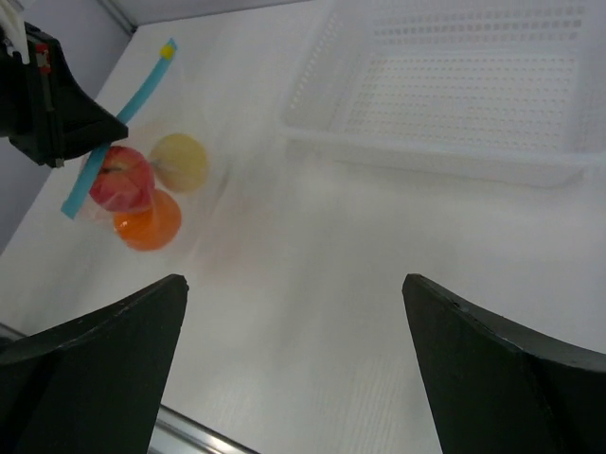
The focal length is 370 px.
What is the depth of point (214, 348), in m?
0.449
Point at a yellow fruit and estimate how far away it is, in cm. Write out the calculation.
Location: (177, 158)
Opposite edges: (168, 135), (193, 190)
Size in the image = √((193 - 168)² + (190 - 135)²) = 60 px
True size ≈ 8.1 cm
Depth = focal length × true size / size in the image = 370 × 8.1 / 60 = 50.0 cm
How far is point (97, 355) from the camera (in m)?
0.083
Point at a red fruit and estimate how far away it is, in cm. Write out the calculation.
Location: (123, 186)
Opposite edges: (114, 211), (140, 153)
Size in the image = √((140 - 114)² + (211 - 153)²) = 64 px
True size ≈ 6.9 cm
Depth = focal length × true size / size in the image = 370 × 6.9 / 64 = 39.9 cm
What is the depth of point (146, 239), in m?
0.422
